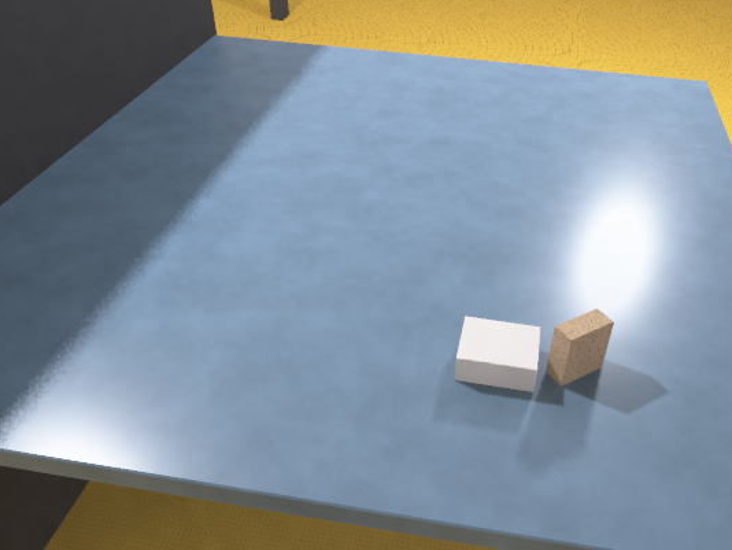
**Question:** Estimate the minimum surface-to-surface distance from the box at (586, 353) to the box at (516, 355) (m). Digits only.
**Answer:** 0.012

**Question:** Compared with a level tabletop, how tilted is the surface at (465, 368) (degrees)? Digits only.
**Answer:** 90

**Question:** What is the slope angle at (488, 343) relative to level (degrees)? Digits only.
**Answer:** 0

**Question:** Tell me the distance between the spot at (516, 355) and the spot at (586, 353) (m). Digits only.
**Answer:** 0.079

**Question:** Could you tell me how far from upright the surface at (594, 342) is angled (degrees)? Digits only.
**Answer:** 0

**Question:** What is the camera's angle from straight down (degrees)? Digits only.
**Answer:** 52

